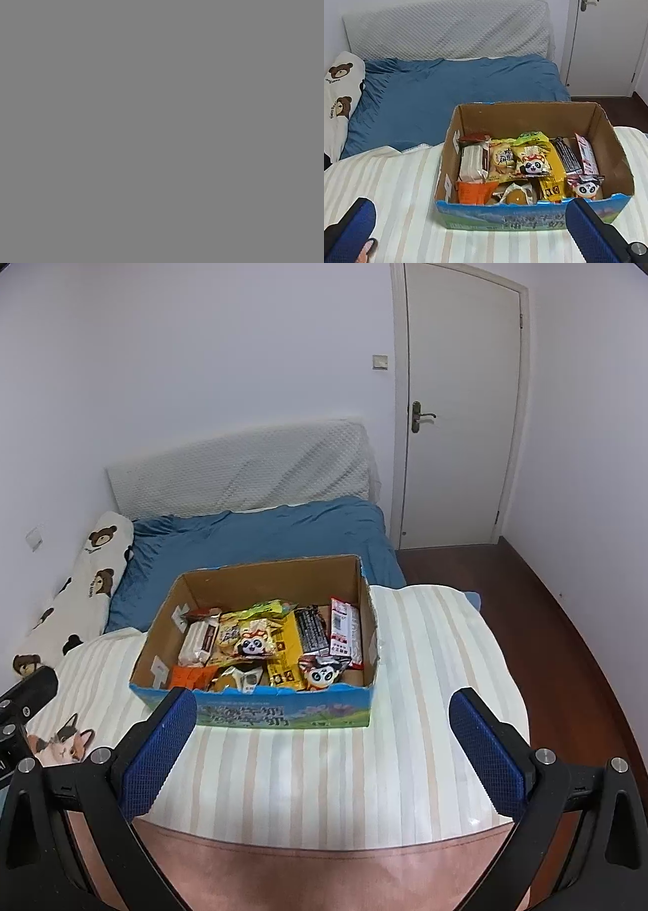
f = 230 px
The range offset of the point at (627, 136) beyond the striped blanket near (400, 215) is 13.5 cm.
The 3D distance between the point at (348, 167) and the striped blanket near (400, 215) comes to 19.6 cm.
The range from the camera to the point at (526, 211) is 33.2 cm.
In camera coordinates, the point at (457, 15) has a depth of 141.1 cm.
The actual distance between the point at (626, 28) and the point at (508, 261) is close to 198.0 cm.
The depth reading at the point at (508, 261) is 35.3 cm.
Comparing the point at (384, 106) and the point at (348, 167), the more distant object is the point at (384, 106).
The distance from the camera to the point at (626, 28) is 155.1 cm.
